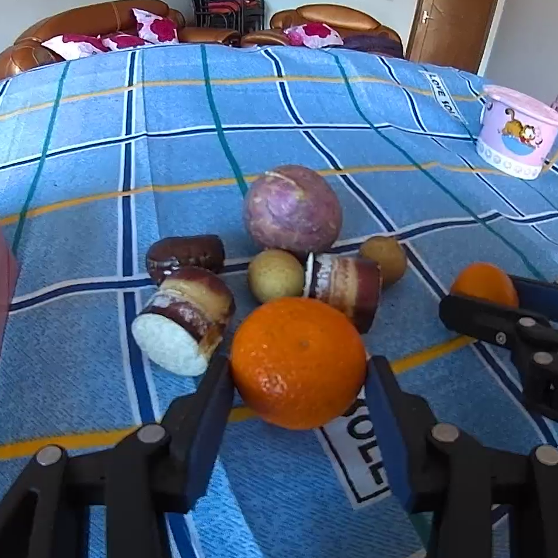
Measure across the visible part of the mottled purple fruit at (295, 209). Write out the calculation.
Real span ~ 4.7 cm
Endpoints: (244, 199), (342, 218)
Span in pixels = sqrt((342 - 244)**2 + (218 - 199)**2) = 100 px
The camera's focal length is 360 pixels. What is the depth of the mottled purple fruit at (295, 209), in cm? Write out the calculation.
Depth = focal length * real span / span in pixels = 360 * 4.7 / 100 = 16.9 cm
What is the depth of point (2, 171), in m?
0.21
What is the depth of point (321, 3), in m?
3.11
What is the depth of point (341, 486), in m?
0.11
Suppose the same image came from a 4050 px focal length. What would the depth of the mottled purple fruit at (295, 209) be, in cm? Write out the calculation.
Depth = focal length * real span / span in pixels = 4050 * 4.7 / 100 = 190.3 cm
